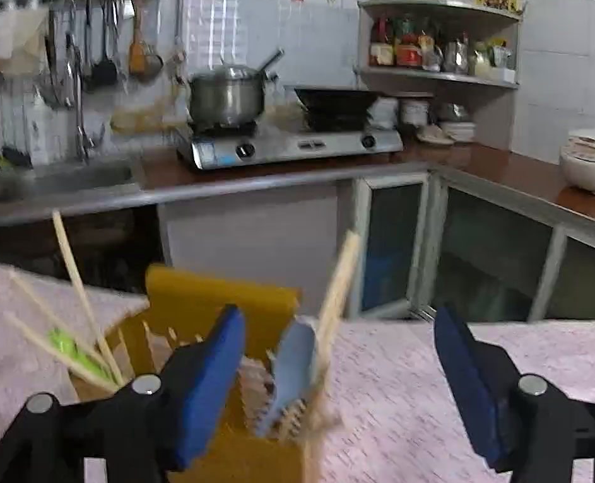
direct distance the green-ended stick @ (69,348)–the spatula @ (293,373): 0.14 m
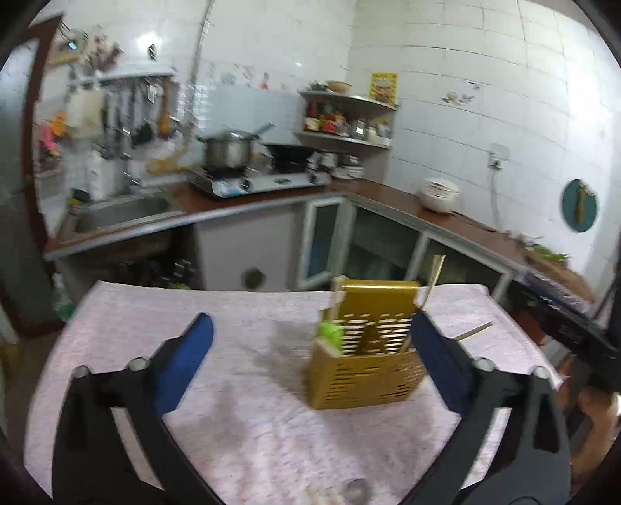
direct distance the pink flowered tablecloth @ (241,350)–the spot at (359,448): 0.23 m
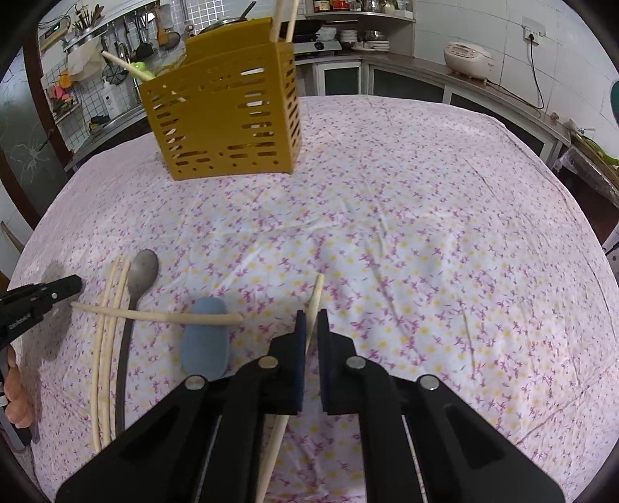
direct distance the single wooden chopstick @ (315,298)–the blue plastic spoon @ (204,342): 0.07 m
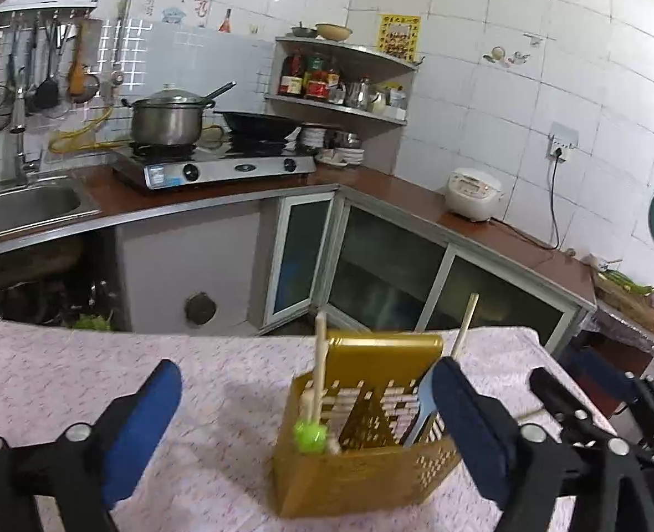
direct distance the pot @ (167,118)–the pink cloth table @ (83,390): 0.87 m
